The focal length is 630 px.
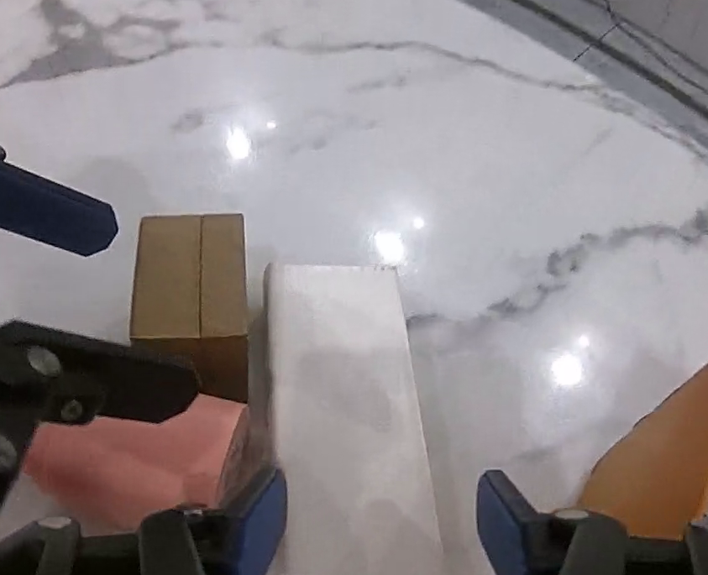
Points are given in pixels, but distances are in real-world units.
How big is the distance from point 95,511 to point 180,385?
8.2 centimetres

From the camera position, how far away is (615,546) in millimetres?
81

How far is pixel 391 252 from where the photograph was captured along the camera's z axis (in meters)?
0.33

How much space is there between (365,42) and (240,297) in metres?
0.28

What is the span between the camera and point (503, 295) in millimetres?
319

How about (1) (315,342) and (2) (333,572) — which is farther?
(1) (315,342)

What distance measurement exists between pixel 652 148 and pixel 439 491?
314 millimetres

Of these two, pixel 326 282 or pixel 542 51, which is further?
pixel 542 51

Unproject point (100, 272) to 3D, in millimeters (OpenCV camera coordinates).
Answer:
(-125, -9, 294)

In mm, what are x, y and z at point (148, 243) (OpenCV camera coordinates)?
(-80, -18, 235)

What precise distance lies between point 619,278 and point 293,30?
0.935 ft

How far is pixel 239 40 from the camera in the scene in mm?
421

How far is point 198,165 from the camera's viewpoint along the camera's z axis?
344 mm

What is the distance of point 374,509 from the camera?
21.6 centimetres

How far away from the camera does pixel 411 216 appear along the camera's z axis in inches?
13.44

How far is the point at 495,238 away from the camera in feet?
1.12

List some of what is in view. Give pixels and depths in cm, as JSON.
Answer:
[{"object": "long white rectangular carton", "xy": [350, 416], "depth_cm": 23.7}, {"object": "orange open-topped bin", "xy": [665, 450], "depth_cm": 19.3}]

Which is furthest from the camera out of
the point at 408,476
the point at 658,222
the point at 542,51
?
the point at 542,51
